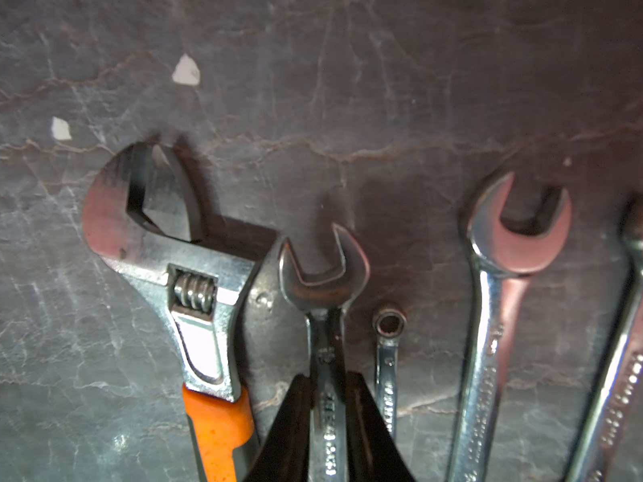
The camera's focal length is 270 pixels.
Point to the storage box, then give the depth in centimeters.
I'd need a view that shows the storage box, and this one doesn't.
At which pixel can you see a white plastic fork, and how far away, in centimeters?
I can't tell, because I don't see any white plastic fork.
